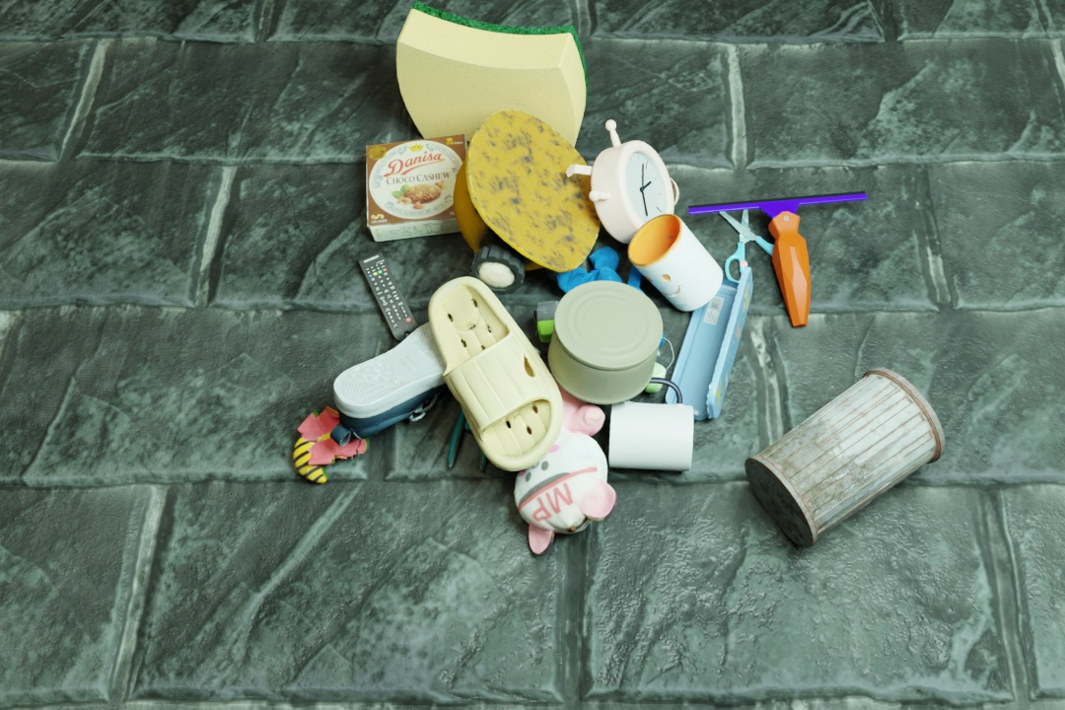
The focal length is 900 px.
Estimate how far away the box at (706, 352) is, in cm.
115.3
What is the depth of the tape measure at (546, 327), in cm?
116.6
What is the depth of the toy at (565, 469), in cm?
107.1
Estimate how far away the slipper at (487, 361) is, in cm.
104.4
